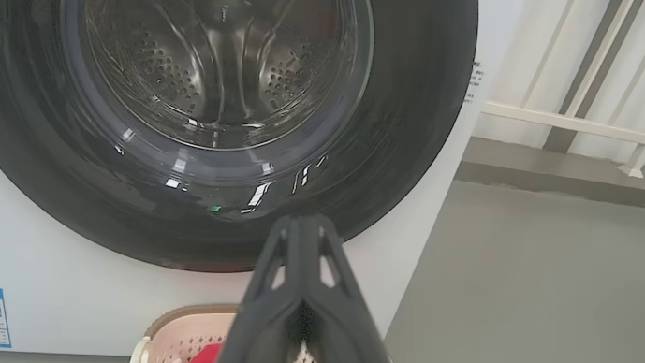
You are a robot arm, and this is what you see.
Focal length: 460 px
Query: Am I right that point (209, 297) is closer to the camera than point (500, 173), or not? Format: JSON
Result: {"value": true}
Query: Can you tell me whether point (256, 115) or point (512, 81) is closer to the camera? Format: JSON
Result: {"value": "point (256, 115)"}
Query: Tell me how far into the scene point (377, 246) sits, measured from the camera. Measure in cm. Format: JSON
Result: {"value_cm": 58.7}
